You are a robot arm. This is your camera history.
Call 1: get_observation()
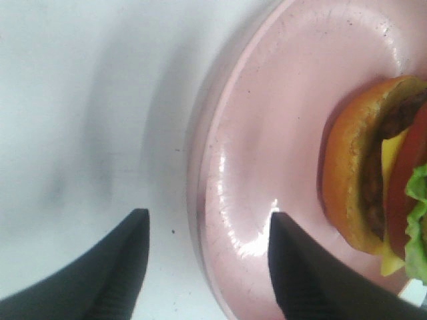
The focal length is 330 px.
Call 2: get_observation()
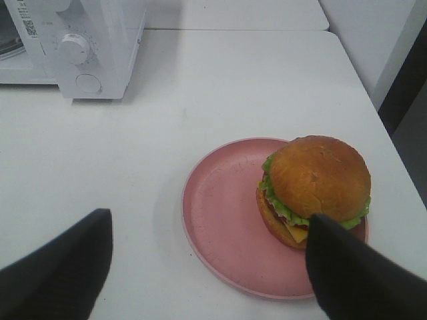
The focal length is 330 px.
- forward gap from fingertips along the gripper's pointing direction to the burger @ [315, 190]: 16.3 centimetres
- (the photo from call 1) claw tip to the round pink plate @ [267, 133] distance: 6.7 centimetres
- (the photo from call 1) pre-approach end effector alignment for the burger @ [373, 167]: right: 7.2 centimetres / up: 1.2 centimetres
